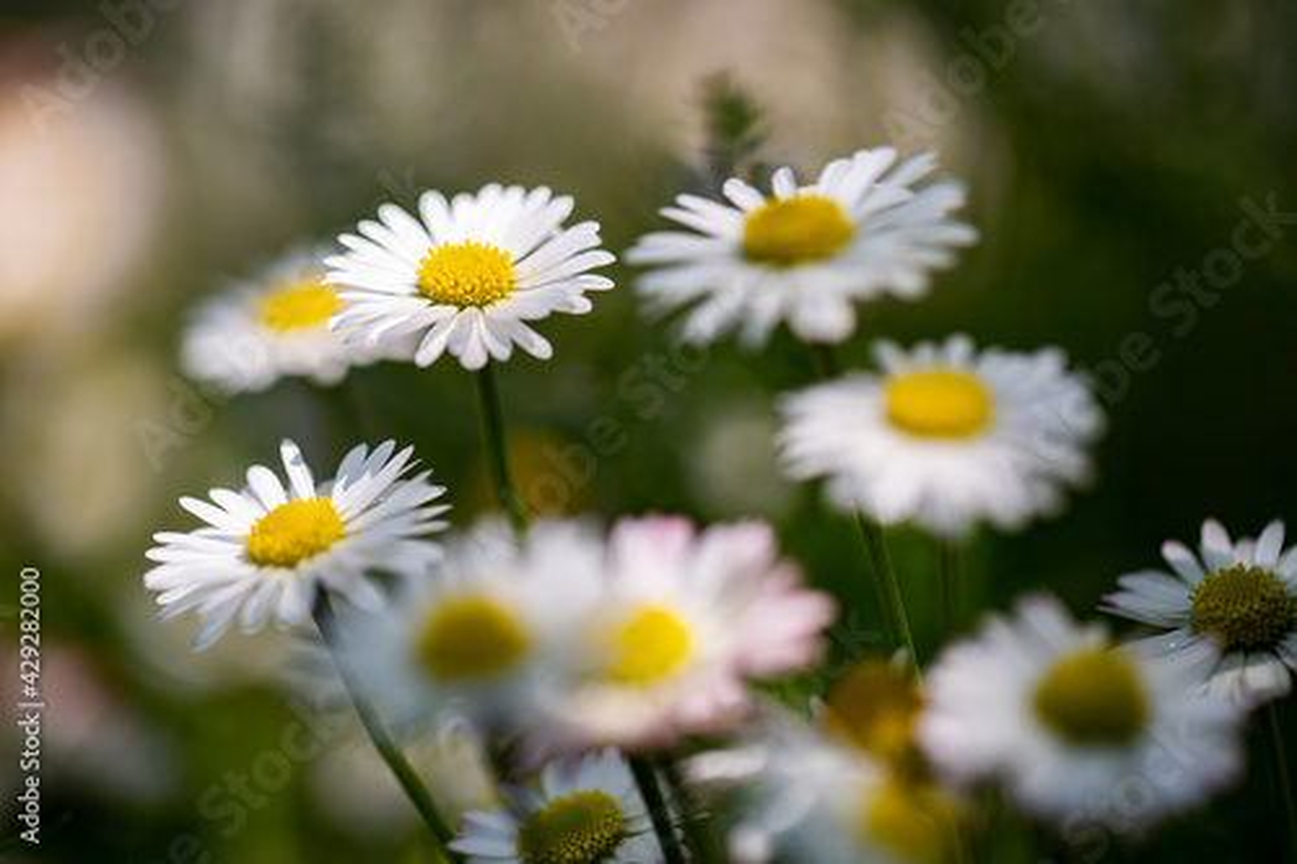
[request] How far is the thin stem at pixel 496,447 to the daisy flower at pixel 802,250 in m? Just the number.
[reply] 0.03
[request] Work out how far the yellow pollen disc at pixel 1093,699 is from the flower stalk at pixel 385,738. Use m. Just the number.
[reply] 0.05
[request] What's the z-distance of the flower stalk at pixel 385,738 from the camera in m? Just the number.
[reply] 0.14
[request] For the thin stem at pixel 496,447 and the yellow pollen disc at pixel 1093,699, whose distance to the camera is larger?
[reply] thin stem
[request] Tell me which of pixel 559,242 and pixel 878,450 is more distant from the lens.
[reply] pixel 559,242
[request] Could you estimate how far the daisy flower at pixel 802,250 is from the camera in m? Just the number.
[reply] 0.15
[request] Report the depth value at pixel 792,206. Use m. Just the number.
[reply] 0.16
